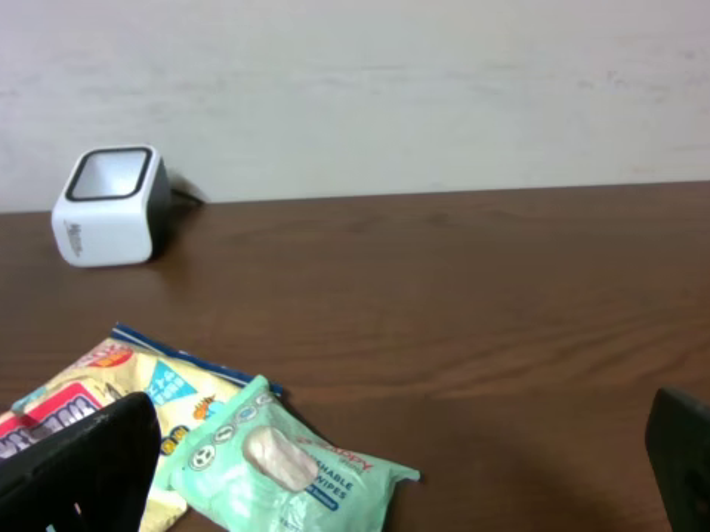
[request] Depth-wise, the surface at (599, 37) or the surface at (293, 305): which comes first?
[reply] the surface at (293, 305)
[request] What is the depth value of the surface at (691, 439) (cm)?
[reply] about 7.7 centimetres
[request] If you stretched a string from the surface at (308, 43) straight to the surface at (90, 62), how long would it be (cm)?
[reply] about 23.3 centimetres
